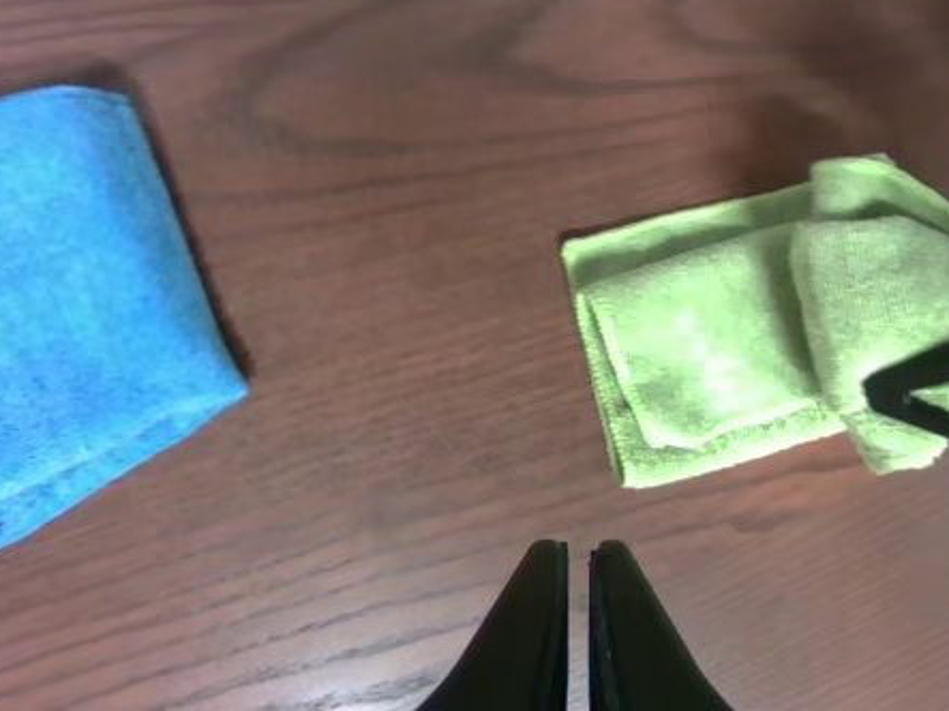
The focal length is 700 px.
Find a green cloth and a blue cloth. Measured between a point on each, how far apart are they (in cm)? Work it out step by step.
Green cloth: pixel (755, 296), depth ≈ 30.8 cm
Blue cloth: pixel (61, 367), depth ≈ 24.1 cm
Offset across the image ≈ 26.1 cm
Depth offset = 30.8 − 24.1 = 6.7 cm
Distance = √(offset across the image² + depth offset²) = √(26.1² + 6.7²) = 26.9 cm
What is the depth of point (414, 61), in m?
0.311
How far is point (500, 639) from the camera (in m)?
0.065
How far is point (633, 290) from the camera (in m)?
0.307
